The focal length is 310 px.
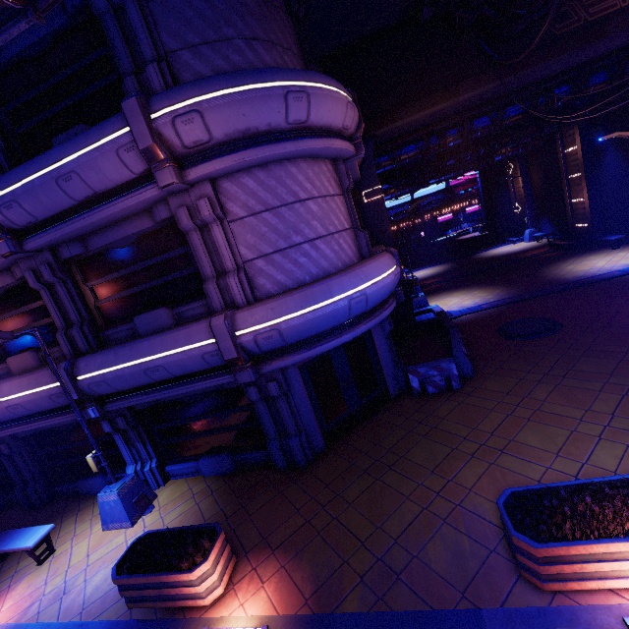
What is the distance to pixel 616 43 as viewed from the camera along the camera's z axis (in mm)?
12516

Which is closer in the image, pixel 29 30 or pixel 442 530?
pixel 442 530

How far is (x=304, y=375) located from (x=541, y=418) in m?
5.91

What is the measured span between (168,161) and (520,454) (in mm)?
9667

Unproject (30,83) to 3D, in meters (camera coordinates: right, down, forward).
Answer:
(-7.01, -5.72, 7.77)

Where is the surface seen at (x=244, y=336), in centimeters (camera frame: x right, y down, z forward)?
(-160, 50, 715)

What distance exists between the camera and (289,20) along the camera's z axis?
27.3 feet

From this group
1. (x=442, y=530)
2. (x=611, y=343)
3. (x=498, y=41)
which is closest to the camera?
(x=442, y=530)

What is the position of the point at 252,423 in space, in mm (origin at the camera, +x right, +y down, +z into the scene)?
(-1822, 3170, 9180)

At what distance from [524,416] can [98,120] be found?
41.9 ft

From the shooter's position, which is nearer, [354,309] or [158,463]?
[354,309]

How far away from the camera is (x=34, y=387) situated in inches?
342

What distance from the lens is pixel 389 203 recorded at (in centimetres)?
4728

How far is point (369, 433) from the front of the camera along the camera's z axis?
9102mm

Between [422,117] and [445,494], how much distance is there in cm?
1438

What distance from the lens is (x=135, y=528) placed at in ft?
27.7

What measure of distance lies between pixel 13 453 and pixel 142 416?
523 centimetres

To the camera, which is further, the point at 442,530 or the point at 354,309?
the point at 354,309

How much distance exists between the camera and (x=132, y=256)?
8.52 meters

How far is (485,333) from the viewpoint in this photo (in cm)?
1302

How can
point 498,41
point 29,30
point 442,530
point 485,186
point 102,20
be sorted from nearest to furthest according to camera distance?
point 442,530, point 102,20, point 29,30, point 498,41, point 485,186

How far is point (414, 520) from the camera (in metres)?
6.08

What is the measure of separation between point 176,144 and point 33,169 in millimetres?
3449
